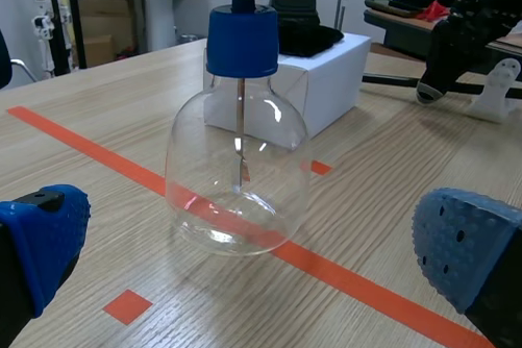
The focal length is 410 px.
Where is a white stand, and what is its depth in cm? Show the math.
Position in the image: (160, 31)
Endpoints: (145, 21), (173, 19)
Span in pixels = sqrt((173 - 145)^2 + (21 - 19)^2) = 28 px
Physical span ≈ 15.6 cm
Depth = focal length * physical span / span in pixels = 410 * 15.6 / 28 = 228.4 cm
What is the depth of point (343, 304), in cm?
23.3
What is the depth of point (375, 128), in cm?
43.8
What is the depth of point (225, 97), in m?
0.223
